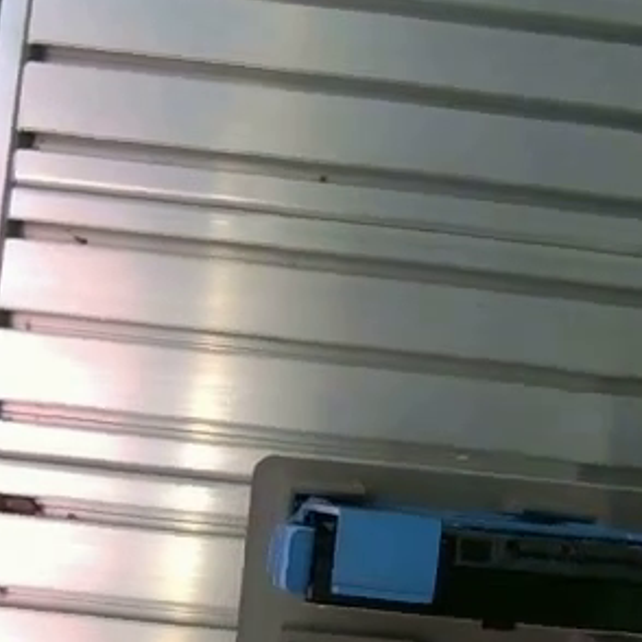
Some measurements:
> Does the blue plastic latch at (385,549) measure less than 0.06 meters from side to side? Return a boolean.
True
